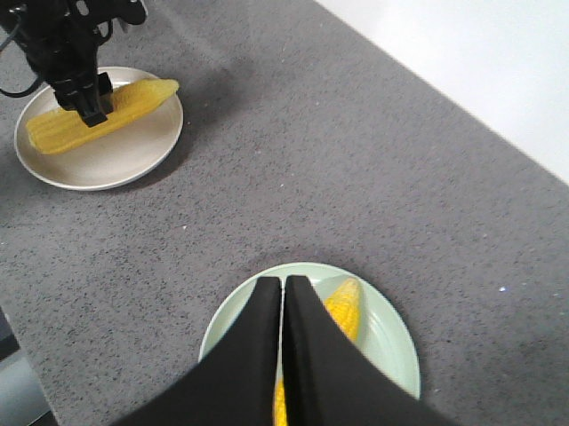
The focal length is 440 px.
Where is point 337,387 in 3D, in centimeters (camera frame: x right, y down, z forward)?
(0.8, 3.1, 7.1)

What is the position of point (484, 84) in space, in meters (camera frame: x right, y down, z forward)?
(0.254, -0.142, 0.569)

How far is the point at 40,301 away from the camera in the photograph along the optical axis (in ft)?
1.451

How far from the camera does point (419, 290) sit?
18.33 inches

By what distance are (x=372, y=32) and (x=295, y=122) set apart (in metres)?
0.211

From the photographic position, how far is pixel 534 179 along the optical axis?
0.554 meters

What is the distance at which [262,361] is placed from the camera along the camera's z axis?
81 mm

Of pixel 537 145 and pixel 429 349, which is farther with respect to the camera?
pixel 537 145

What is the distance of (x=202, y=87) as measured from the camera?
61.8cm

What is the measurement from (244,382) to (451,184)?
52.0 centimetres

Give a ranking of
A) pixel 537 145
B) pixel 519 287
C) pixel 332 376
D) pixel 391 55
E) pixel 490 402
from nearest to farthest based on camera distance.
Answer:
pixel 332 376, pixel 490 402, pixel 519 287, pixel 537 145, pixel 391 55

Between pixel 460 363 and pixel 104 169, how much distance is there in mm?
437

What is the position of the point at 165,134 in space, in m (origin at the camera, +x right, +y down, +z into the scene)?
(-0.147, -0.076, 0.548)

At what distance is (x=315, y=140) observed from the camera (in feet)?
1.888

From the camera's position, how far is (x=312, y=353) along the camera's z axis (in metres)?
0.083

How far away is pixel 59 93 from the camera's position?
446mm

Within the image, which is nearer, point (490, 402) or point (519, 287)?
point (490, 402)

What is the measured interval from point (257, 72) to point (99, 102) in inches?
9.70

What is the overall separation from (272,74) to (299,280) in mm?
556

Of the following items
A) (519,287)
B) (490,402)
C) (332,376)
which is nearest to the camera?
(332,376)

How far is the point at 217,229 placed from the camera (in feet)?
1.625

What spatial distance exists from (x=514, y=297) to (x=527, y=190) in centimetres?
14.9

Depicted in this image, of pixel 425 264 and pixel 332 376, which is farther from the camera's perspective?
pixel 425 264
